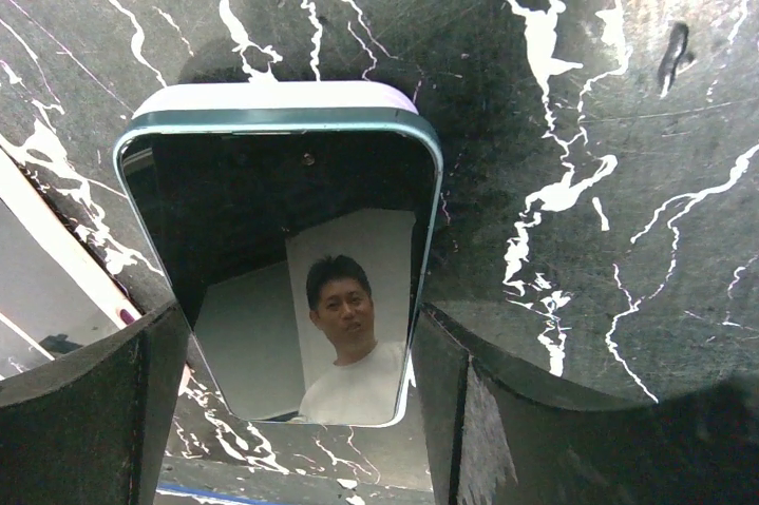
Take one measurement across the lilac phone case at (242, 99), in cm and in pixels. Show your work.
Physical size ~ 6.2 cm
Edge pixels: (144, 101), (404, 96)
Size in the image = sqrt((404 - 144)**2 + (101 - 96)**2) = 260 px
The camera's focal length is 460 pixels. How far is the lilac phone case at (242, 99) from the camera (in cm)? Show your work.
Distance = focal length * physical size / size in the image = 460 * 6.2 / 260 = 11.0 cm
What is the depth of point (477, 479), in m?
0.088
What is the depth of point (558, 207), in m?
0.120
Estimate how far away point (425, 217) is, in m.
0.110
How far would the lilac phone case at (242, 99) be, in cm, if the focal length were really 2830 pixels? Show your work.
Distance = focal length * physical size / size in the image = 2830 * 6.2 / 260 = 67.5 cm
